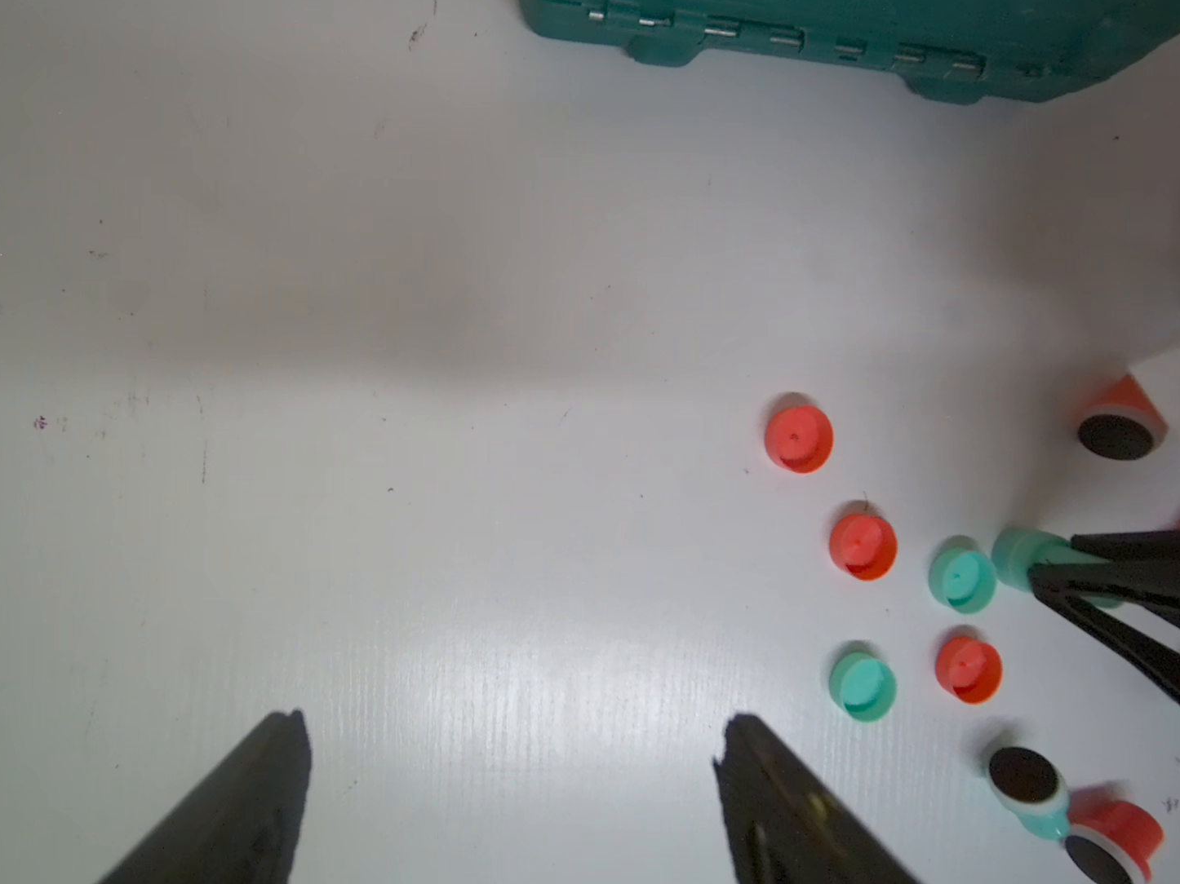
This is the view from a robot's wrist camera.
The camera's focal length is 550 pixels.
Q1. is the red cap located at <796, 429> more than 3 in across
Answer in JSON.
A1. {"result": false}

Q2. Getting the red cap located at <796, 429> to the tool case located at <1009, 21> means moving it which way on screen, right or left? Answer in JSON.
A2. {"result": "right"}

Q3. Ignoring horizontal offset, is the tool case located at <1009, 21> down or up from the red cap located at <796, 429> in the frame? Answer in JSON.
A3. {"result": "up"}

